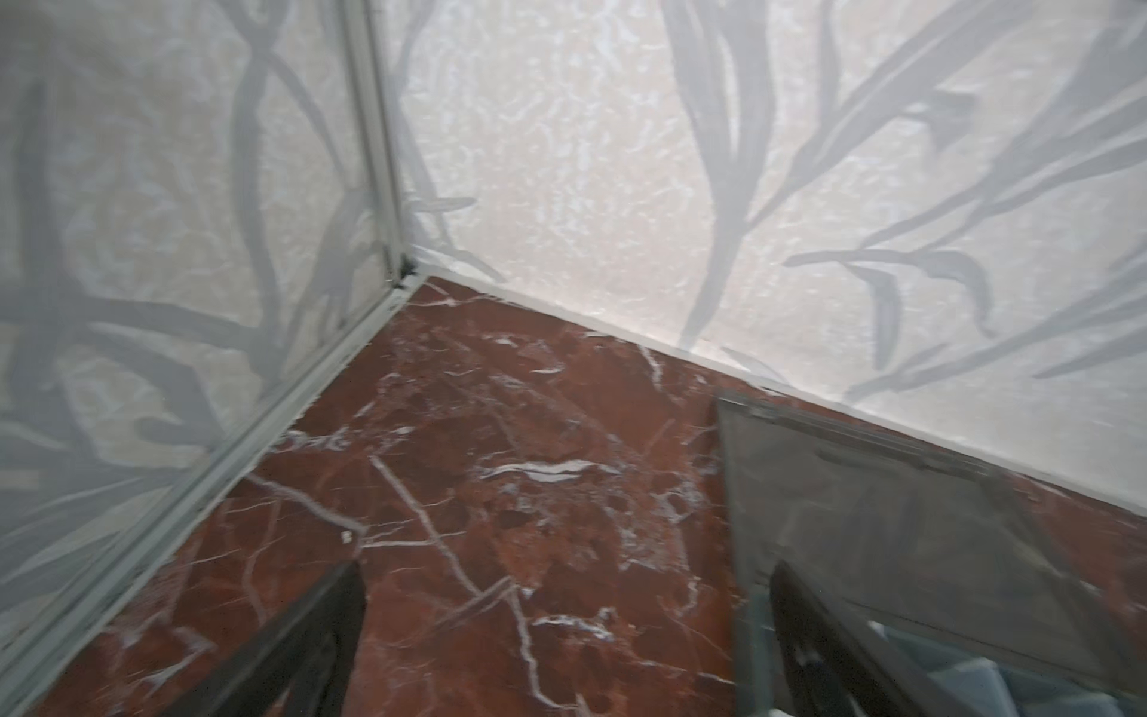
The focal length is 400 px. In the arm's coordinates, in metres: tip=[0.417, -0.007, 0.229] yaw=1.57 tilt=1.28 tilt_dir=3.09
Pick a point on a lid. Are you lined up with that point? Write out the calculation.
Lid: at (870, 496)
Going straight down, the gripper lands: below the image
Error right in the image: about 0.330 m
Error up in the image: about 0.158 m
Image right, in the arm's axes = (cos(yaw), sin(yaw)) = (cos(1.57), sin(1.57)) = (0.001, 1.000)
Image up, in the arm's axes = (-sin(yaw), cos(yaw)) = (-1.000, 0.001)
Move = error right * image right + error up * image up = 0.330 * (0.001, 1.000) + 0.158 * (-1.000, 0.001) = (-0.158, 0.330) m
New position = tip + move = (0.417, -0.007) + (-0.158, 0.330) = (0.259, 0.323) m
Distance to move = sqrt((-0.158)^2 + 0.330^2) = 0.366 m
Lined up (within 0.02 m)? 0.366 >= 0.02, so no
